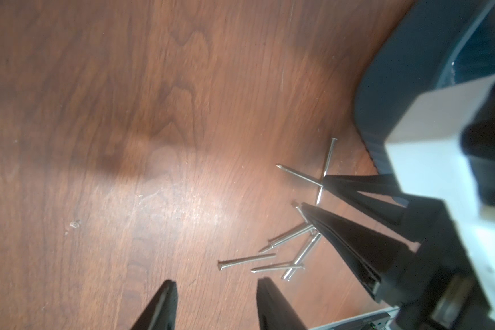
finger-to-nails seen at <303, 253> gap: 7.4 inches
